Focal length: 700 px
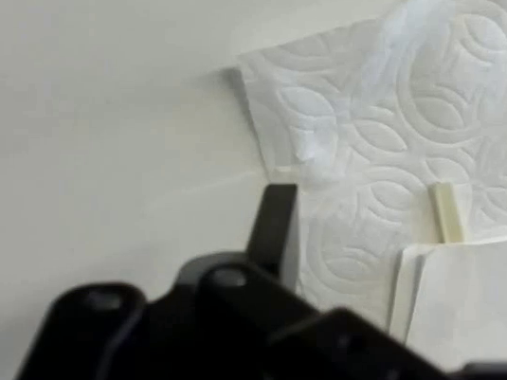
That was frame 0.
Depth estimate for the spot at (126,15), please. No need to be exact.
223 millimeters
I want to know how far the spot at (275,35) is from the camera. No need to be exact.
237 millimeters
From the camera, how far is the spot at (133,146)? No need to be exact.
241 millimeters
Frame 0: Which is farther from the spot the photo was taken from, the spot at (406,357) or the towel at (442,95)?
the towel at (442,95)
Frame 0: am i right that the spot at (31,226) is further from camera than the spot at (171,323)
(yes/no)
yes
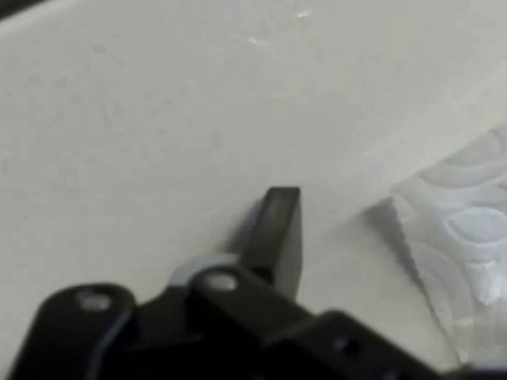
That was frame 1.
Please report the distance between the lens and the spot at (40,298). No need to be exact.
150 millimeters
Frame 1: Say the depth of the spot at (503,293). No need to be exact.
178 millimeters
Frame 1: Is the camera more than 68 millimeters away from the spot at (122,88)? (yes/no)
yes
